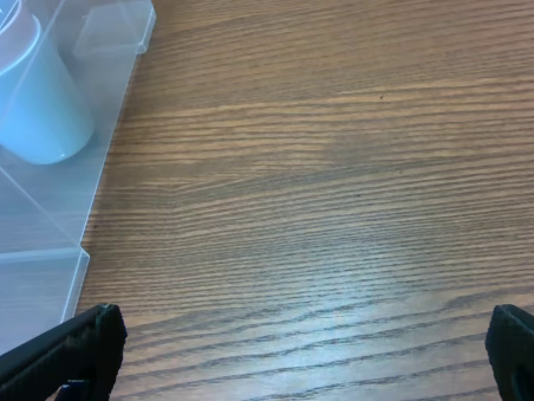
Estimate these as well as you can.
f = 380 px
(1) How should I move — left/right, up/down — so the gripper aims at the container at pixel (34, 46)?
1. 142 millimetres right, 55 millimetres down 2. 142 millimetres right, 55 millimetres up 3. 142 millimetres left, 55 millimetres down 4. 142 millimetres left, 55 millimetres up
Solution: 4.
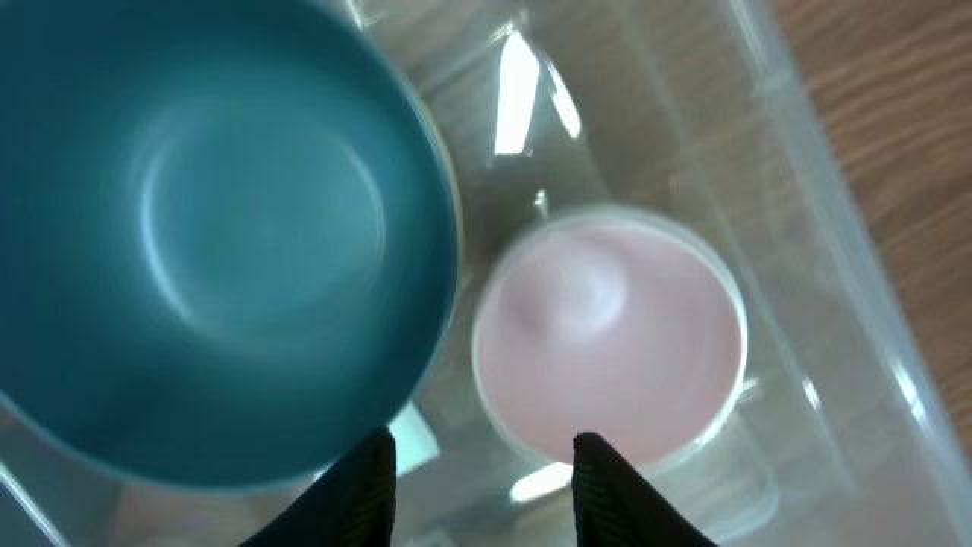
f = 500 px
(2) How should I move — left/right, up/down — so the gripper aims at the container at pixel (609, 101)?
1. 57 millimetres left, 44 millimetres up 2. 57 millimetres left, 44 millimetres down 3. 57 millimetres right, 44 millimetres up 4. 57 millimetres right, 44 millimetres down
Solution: 3.
